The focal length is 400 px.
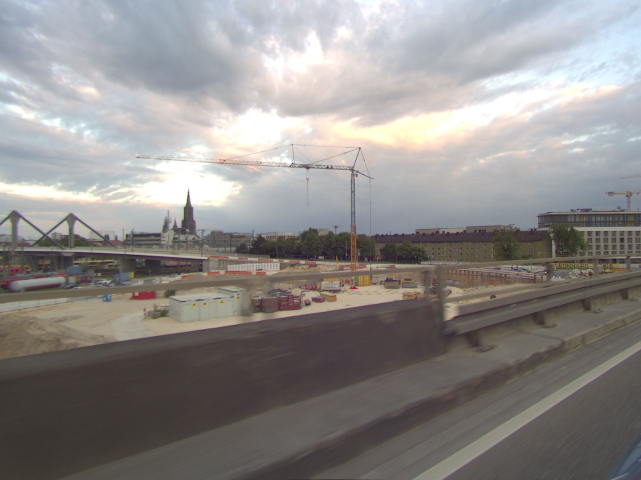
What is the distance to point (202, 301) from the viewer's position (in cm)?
5519

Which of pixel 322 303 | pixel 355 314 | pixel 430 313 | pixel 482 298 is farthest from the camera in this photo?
pixel 482 298

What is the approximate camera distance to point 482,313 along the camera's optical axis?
5340 cm

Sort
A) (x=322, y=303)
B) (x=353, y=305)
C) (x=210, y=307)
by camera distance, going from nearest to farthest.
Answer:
(x=210, y=307)
(x=353, y=305)
(x=322, y=303)

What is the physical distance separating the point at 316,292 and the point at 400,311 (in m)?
25.1

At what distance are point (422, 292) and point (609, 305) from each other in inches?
2584

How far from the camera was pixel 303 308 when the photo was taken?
205ft

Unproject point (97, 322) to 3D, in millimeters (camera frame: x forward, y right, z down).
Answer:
(58950, -32200, 11551)

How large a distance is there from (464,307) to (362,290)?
21296 mm

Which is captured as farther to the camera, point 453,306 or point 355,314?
point 453,306

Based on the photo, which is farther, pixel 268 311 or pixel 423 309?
pixel 268 311

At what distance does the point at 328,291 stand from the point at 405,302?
1949 centimetres

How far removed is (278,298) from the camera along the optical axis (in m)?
67.9

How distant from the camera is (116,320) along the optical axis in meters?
57.7

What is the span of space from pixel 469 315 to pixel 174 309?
40.4 meters

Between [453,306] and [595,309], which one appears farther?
[453,306]

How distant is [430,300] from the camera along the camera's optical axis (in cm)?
5965

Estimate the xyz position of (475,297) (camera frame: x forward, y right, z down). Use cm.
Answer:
(7096, 2816, 1015)

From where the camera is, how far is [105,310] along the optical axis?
2911 inches

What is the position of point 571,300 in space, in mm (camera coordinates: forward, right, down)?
(6339, 4100, 956)

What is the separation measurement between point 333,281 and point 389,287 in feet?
39.6

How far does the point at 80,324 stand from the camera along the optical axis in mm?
56904

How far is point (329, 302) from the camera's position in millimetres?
64003
